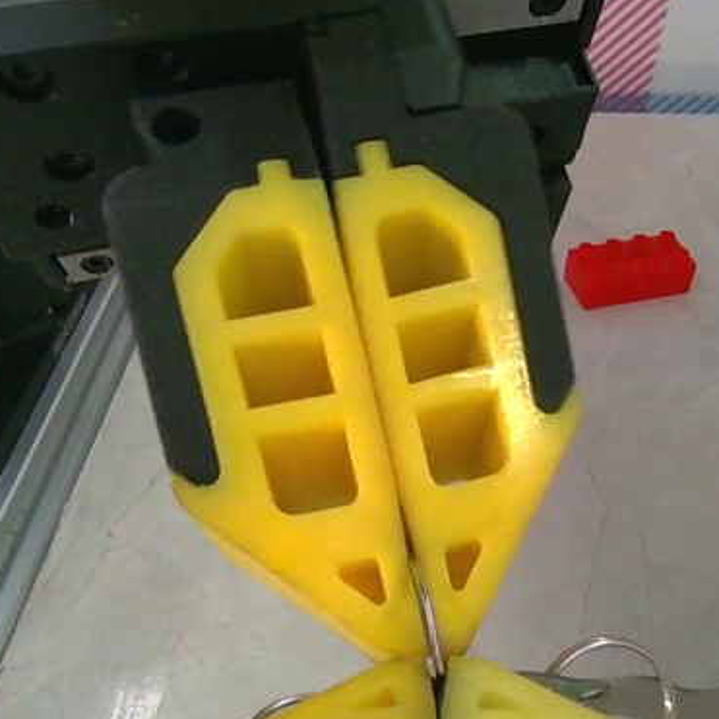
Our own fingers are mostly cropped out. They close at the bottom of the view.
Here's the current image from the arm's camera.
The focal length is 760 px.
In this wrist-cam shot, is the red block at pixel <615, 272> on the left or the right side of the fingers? right
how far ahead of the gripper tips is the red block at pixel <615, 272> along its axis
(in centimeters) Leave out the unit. 33.2
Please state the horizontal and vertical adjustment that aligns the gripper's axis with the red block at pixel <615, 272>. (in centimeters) 9.8 to the right / 3.9 down
